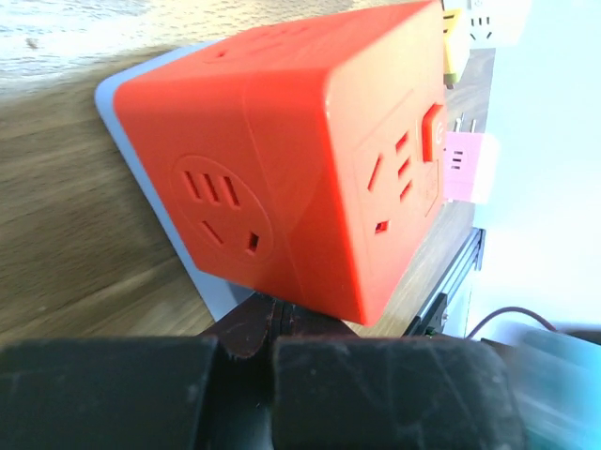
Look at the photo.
Prompt: Roughly how far is the point at (90, 196) from the point at (377, 305) in the actual scene?
A. 5 cm B. 18 cm C. 2 cm D. 9 cm
Response: D

Prompt: Find the distance between the point at (330, 318) and the camera.
A. 9 cm B. 2 cm C. 4 cm D. 1 cm
Response: A

Prompt: Does the point at (172, 111) lie farther from the camera than the point at (186, 260)?
A. Yes B. No
Response: B

